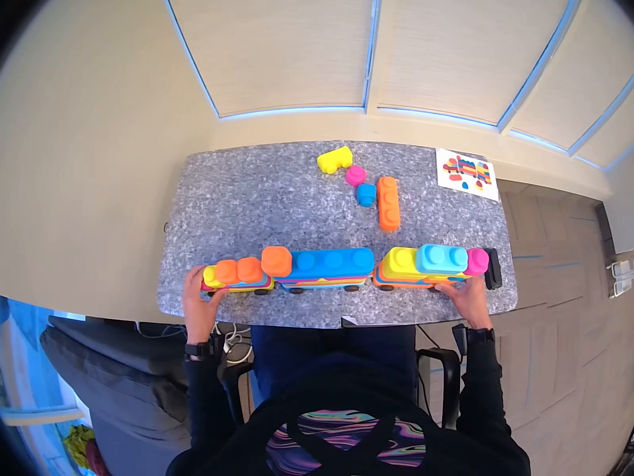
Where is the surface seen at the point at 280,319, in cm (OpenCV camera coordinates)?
(-8.3, 18.4, 52.6)

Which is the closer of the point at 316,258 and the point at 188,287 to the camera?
the point at 316,258

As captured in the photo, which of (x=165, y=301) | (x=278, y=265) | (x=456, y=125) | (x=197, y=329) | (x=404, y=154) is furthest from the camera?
(x=456, y=125)

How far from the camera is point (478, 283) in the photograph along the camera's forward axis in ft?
1.357

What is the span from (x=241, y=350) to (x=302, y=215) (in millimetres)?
925

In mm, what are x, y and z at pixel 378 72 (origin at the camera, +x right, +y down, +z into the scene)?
(282, -793, 947)

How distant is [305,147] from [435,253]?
18.70 inches

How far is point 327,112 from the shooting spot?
115.6 centimetres

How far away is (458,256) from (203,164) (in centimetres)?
71.6

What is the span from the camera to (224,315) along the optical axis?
53.6 cm

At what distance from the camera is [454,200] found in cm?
59.3

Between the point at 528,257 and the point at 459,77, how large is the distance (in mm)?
1272

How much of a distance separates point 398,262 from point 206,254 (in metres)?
0.469

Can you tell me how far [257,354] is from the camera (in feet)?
1.949

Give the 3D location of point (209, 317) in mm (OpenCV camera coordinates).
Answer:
(-228, 165, 457)

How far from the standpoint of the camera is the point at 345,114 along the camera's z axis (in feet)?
3.828

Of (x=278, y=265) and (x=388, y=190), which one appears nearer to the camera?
(x=278, y=265)

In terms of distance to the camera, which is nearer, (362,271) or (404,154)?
(362,271)

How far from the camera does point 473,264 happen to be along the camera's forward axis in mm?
346

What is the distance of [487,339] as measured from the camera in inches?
14.79

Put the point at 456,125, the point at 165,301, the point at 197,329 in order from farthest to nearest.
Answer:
the point at 456,125 > the point at 165,301 > the point at 197,329

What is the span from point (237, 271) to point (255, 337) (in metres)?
0.280

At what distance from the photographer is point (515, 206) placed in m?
1.323
